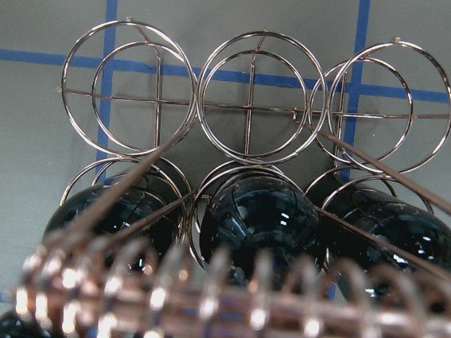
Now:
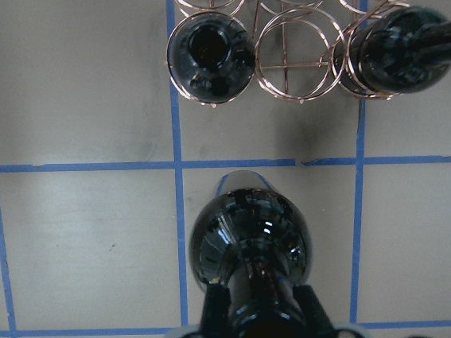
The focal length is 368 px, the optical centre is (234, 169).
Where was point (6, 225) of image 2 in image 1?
out of view
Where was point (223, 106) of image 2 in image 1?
hidden
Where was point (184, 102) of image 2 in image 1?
hidden
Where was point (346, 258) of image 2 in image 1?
out of view
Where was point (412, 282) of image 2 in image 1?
out of view
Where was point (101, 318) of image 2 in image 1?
out of view
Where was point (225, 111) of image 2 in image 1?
hidden
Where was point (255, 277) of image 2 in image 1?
moved
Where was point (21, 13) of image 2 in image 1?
out of view
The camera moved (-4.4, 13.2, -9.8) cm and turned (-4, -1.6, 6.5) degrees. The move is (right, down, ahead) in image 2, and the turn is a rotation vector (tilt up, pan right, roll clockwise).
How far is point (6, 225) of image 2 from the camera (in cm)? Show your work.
In image 1: out of view, so can't triangulate
Estimated depth ~ 49.3 cm
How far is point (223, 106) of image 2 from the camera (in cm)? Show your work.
In image 1: hidden, so can't triangulate
Estimated depth ~ 47.0 cm
